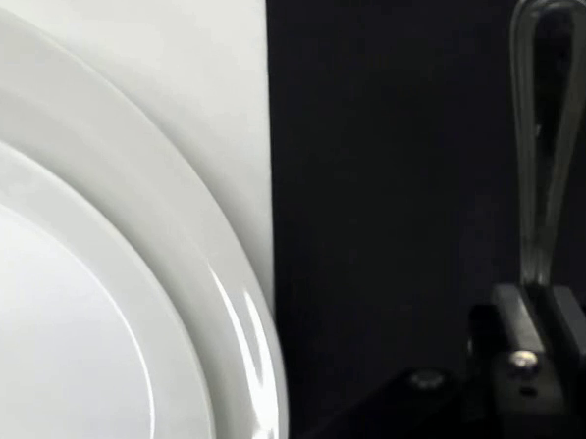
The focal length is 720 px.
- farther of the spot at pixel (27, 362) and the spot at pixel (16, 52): The spot at pixel (27, 362)
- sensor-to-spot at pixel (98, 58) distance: 22.5 cm
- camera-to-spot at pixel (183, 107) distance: 22.3 cm
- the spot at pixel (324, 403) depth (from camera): 24.2 cm
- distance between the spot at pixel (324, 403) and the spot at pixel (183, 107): 10.6 cm
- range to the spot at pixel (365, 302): 22.6 cm
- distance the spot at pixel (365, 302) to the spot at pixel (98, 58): 10.7 cm
